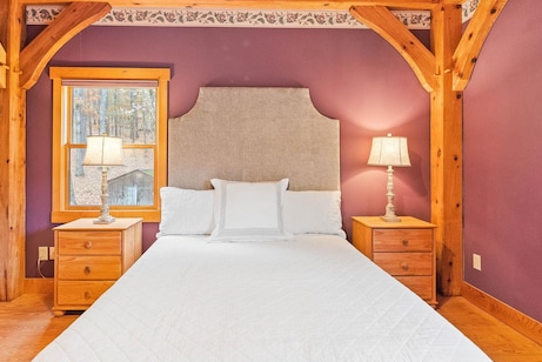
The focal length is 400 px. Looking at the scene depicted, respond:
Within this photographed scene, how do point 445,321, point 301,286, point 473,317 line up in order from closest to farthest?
1. point 445,321
2. point 301,286
3. point 473,317

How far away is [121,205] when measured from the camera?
3458 mm

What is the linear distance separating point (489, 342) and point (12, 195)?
11.6ft

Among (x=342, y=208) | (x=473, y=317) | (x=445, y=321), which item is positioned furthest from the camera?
(x=342, y=208)

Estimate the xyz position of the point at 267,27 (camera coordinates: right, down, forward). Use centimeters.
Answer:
(-3, -132, 342)

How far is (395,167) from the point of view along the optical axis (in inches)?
142

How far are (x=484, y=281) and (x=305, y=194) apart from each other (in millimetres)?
1478

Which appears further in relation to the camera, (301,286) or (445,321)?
(301,286)

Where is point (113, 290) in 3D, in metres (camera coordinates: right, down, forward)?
(-0.72, 0.50, 1.83)

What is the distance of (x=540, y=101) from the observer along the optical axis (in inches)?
101

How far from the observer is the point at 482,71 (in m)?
3.13

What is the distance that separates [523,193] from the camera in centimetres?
275

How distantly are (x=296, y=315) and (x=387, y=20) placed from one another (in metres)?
2.63

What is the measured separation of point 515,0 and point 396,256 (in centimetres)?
194

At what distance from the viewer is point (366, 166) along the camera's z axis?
3569mm

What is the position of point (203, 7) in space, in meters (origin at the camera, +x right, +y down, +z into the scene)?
(-0.56, -1.45, 3.30)

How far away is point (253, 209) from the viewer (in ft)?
9.65

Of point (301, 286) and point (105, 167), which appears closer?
point (301, 286)

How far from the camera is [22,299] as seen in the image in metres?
3.19

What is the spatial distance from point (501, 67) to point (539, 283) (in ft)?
4.81

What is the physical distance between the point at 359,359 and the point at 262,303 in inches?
19.7

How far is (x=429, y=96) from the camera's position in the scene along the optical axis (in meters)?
3.59
